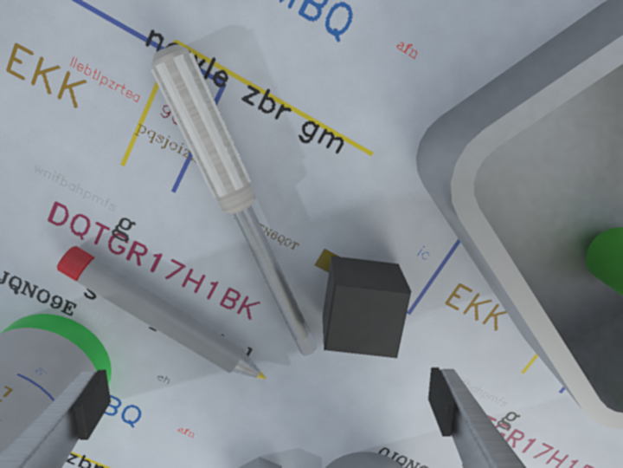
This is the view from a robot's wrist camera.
Quick one: depth of the block at (364,307)? Measure in centimeters. Answer in a sentence.

It's roughly 20.4 cm from the lens.

Are the camera and pixel (169,39) less than 9.5 cm apart? (Y/N)

N.

At what distance from the camera does pixel (382,4) appear? Measure in centimeters. Answer in a sentence.

I'd estimate 19.8 cm.

what is distance between the block at (364,307) and the screwdriver at (224,172)
Measure in centimeters. Tell me briefly.

Just about 8.5 cm.

